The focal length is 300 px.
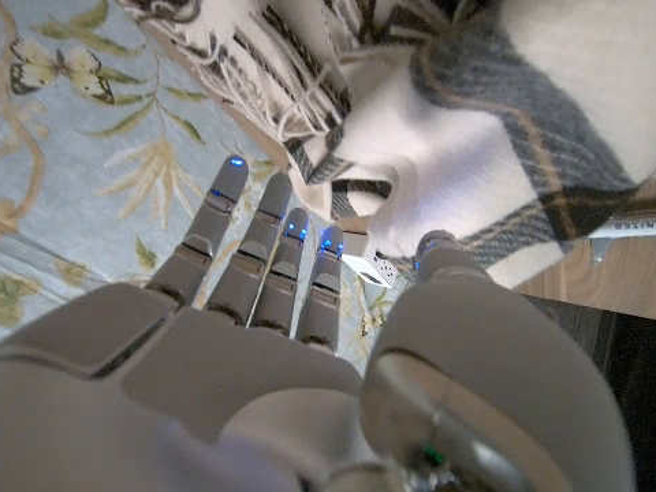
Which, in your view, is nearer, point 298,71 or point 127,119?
point 298,71

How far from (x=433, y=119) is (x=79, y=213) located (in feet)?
1.113

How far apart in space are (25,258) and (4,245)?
0.019 m

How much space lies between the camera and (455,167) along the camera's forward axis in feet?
0.606

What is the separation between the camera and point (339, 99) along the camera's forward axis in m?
0.249

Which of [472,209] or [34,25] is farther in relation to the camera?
[34,25]

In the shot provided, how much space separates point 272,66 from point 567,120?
203 mm

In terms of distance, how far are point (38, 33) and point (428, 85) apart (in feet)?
1.163

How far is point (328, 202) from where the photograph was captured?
1.226ft

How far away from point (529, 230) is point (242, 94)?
262 mm

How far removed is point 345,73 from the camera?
8.18 inches

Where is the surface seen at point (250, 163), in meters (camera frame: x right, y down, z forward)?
(-0.118, -0.114, 0.449)

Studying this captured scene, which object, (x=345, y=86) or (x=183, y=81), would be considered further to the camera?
(x=183, y=81)

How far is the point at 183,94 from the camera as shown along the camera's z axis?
0.366 metres

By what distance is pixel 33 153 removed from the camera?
262mm

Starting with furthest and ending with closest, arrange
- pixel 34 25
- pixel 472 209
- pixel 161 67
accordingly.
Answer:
pixel 161 67, pixel 34 25, pixel 472 209

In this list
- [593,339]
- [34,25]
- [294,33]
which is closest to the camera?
[294,33]

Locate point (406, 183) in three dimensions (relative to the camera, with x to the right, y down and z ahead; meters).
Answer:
(0.052, -0.039, 0.217)

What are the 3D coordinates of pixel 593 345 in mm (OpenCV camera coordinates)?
(1106, 390, 1409)

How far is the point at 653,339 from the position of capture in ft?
4.035

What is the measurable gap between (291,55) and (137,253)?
0.266 meters

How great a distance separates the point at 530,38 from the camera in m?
0.113

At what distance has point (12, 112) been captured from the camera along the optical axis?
0.818ft
